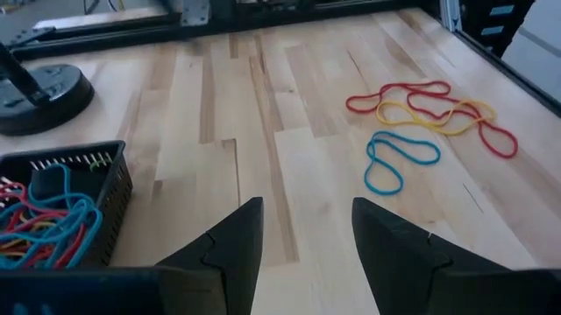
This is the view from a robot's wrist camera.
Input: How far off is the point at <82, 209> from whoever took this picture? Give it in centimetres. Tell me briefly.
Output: It's about 20.4 cm away.
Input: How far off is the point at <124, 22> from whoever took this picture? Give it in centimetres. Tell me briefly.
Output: It's about 51.6 cm away.
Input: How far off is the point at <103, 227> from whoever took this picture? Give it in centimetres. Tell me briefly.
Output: It's about 21.9 cm away.
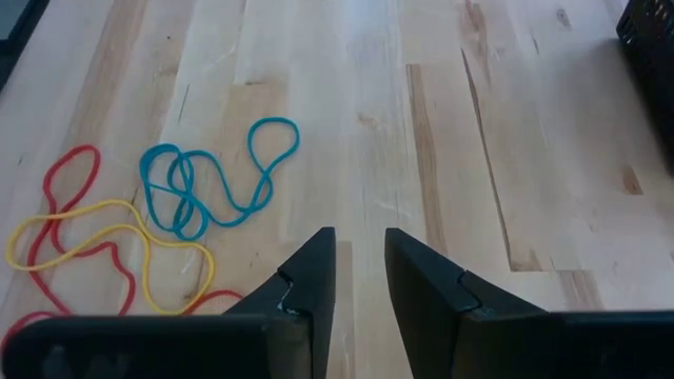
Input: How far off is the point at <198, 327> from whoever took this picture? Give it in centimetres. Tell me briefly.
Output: It's about 3.4 cm away.
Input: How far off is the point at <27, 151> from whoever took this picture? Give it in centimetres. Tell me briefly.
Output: It's about 24.3 cm away.
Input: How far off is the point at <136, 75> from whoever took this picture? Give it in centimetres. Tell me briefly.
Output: It's about 26.8 cm away.
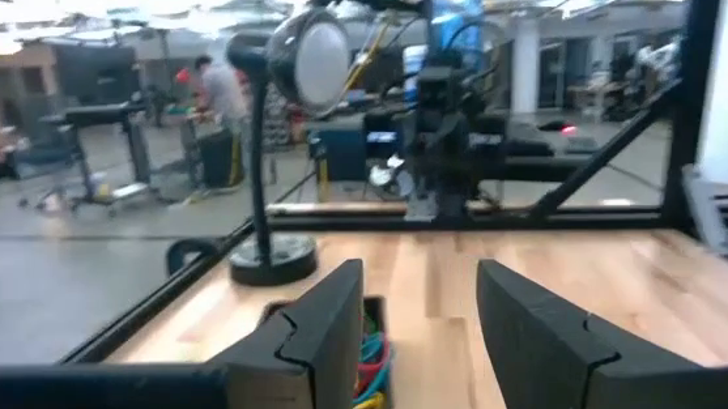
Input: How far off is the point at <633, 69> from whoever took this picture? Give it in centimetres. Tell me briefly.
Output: It's about 363.6 cm away.
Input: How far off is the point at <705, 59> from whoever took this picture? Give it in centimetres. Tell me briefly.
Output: It's about 58.6 cm away.
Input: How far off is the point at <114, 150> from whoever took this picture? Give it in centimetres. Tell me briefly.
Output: It's about 411.0 cm away.
